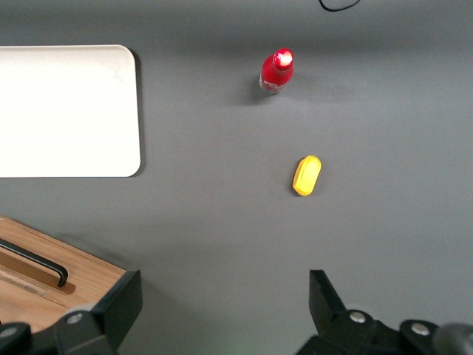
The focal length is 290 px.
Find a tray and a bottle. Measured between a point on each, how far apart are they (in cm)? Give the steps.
Tray: at (67, 111), depth ≈ 58.2 cm
Bottle: at (277, 70), depth ≈ 43.5 cm
Offset across the image ≈ 41.3 cm
Depth offset = 58.2 − 43.5 = 14.7 cm
Distance = √(offset across the image² + depth offset²) = √(41.3² + 14.7²) = 43.8 cm
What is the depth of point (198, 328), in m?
0.653
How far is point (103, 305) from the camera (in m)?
0.108
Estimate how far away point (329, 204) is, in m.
0.609
